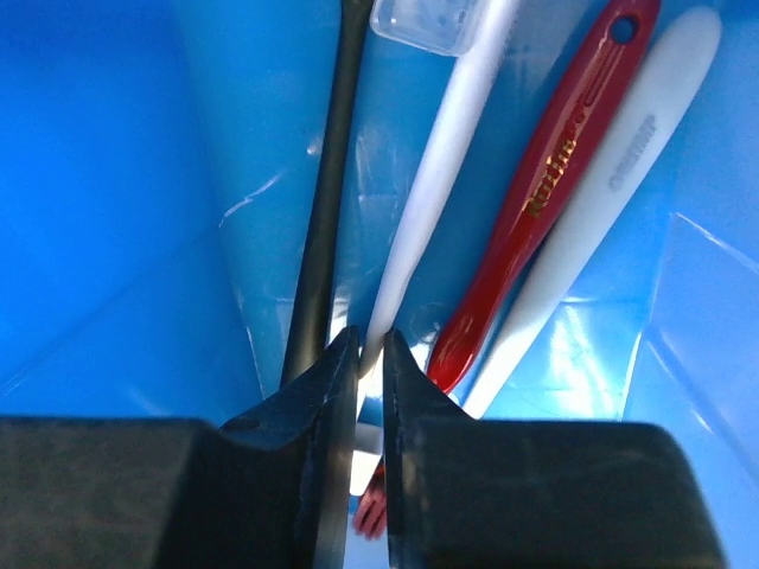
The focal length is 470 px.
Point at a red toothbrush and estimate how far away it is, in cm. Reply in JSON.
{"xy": [578, 115], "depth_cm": 10.6}
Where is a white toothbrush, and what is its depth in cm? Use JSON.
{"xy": [668, 82], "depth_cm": 10.3}
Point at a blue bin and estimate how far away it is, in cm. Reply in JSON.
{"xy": [161, 123], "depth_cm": 11.0}
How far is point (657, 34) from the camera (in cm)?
10.2
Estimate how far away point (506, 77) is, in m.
0.11
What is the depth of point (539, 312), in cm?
13.1
